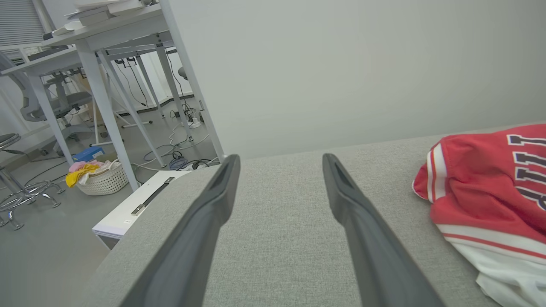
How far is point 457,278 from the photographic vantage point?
18.6 centimetres

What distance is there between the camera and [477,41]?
0.492m

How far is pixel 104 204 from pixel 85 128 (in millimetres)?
1551

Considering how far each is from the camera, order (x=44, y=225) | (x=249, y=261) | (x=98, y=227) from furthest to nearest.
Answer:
1. (x=44, y=225)
2. (x=98, y=227)
3. (x=249, y=261)

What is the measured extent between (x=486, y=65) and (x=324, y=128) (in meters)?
0.450

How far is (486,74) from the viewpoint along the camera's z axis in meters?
0.528

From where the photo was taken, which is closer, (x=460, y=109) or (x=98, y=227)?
(x=460, y=109)

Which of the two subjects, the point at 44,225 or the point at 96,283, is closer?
the point at 96,283

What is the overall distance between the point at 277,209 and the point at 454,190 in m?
0.216

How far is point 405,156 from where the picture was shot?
362mm

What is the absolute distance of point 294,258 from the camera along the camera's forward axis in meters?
0.240

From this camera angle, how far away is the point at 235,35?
0.558m

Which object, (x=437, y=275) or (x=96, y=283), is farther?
(x=96, y=283)

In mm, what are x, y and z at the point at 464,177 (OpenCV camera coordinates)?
(204, 32, 213)

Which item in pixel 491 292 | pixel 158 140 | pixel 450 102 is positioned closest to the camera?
pixel 491 292

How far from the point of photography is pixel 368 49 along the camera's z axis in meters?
0.535

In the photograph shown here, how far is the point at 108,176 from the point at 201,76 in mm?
956

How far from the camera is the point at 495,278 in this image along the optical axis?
0.169 metres

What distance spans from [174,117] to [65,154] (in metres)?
1.156

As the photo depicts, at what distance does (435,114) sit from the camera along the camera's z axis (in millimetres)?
599

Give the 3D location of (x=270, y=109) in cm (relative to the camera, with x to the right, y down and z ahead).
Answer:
(-0.6, -11.7, 65.9)

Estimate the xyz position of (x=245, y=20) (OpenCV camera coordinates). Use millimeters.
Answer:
(-68, -330, 536)

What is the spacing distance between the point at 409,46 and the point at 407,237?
50.2 cm
